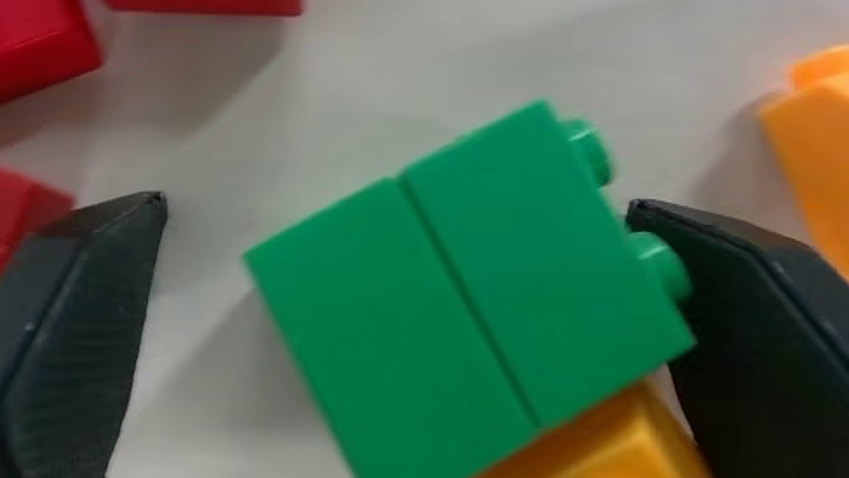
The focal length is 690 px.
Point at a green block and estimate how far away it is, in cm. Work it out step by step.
Pixel: (424, 410)
Edge pixels: (312, 388), (465, 308)
Size in pixels = sqrt((465 - 312)**2 + (388 - 308)**2) = 173 px
Real size ~ 1.9 cm
Distance from the camera = focal length * real size / size in pixels = 690 * 1.9 / 173 = 7.6 cm
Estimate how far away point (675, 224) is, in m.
0.087
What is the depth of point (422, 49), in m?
0.112
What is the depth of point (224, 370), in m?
0.103
